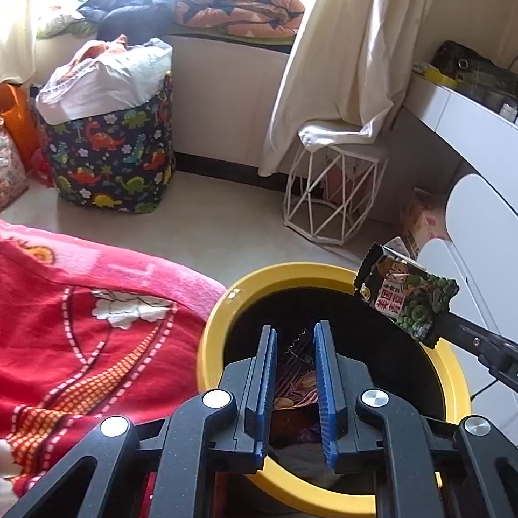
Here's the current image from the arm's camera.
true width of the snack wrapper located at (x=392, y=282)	4.4 centimetres
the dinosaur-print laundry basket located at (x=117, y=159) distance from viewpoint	98.1 centimetres
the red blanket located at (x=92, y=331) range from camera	25.8 centimetres
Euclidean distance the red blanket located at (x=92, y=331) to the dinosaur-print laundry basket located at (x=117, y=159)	92.4 centimetres
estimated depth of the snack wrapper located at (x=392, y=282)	23.5 centimetres
